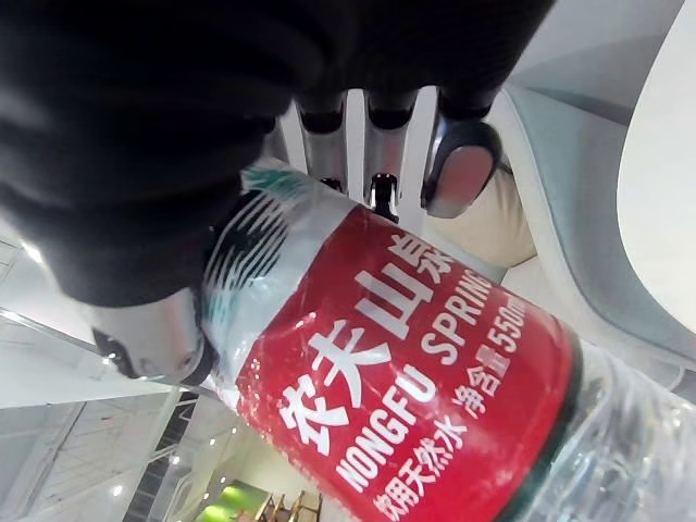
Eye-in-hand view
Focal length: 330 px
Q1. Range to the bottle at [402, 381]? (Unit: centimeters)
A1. 6.5 centimeters

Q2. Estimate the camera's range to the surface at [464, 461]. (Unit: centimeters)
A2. 6.1 centimeters

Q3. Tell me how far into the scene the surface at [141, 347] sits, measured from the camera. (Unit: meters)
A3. 0.069 meters

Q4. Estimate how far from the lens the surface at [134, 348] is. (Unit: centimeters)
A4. 6.8 centimeters

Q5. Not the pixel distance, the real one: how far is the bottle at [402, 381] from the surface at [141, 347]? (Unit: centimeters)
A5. 5.4 centimeters

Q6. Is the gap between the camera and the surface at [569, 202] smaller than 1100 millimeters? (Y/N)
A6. Y

